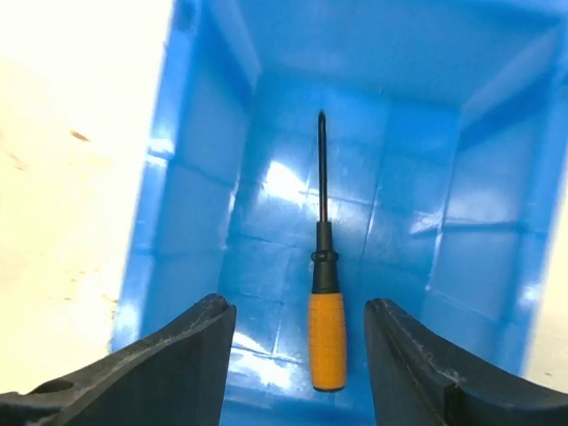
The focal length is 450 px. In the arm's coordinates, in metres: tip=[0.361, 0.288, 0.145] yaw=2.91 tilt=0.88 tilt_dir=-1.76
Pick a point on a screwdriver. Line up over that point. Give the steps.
Screwdriver: pixel (325, 301)
Going straight down, the gripper lands at: (308, 280)
Offset right in the picture ≈ 0.011 m
Offset up in the picture ≈ -0.010 m
Picture right, in the arm's axes = (cos(yaw), sin(yaw)) = (cos(2.91), sin(2.91)) = (-0.973, 0.230)
Picture up, in the arm's axes = (-sin(yaw), cos(yaw)) = (-0.230, -0.973)
Move = offset right × picture right + offset up × picture up = 0.011 × (-0.973, 0.230) + (-0.010) × (-0.230, -0.973) = (-0.008, 0.012) m
New position = tip + move = (0.361, 0.288) + (-0.008, 0.012) = (0.353, 0.300) m
Distance to move = √((-0.008)² + 0.012²) = 0.014 m
Lined up before the move (within 0.02 m)? 0.014 < 0.02, so yes
